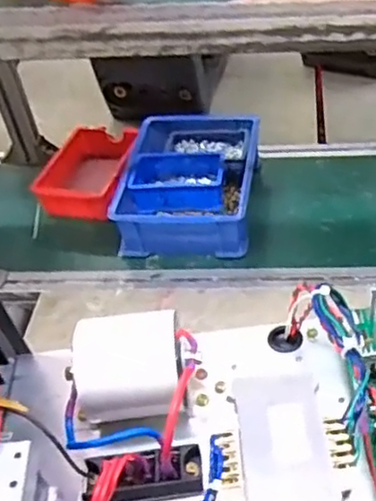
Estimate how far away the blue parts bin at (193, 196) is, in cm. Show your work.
Edges: (116, 189), (251, 189)
Real size ≈ 22.6 cm
Size in pixels = 251 - 116 = 135 px
Focal length ≈ 640 px
Distance = focal length × real size / size in pixels = 640 × 22.6 / 135 = 107.1 cm
